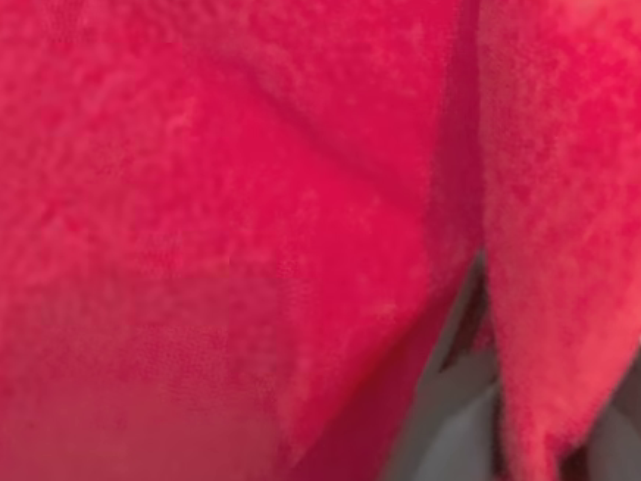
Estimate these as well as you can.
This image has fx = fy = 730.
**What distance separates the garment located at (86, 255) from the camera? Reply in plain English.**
It's roughly 160 millimeters from the lens.

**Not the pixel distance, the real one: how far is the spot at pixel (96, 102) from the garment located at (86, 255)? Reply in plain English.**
About 31 millimeters, straight-line.

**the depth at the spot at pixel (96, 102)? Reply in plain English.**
That's 158 millimeters.

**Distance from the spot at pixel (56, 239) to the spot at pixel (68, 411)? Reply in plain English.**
I'd say 34 millimeters.

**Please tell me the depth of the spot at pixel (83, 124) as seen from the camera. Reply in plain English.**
Roughly 159 millimeters.

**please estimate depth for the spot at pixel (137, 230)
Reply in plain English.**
Maybe 158 millimeters.

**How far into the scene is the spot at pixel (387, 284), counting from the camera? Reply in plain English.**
Roughly 141 millimeters.

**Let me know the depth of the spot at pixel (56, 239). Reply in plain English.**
Depth: 161 millimeters.

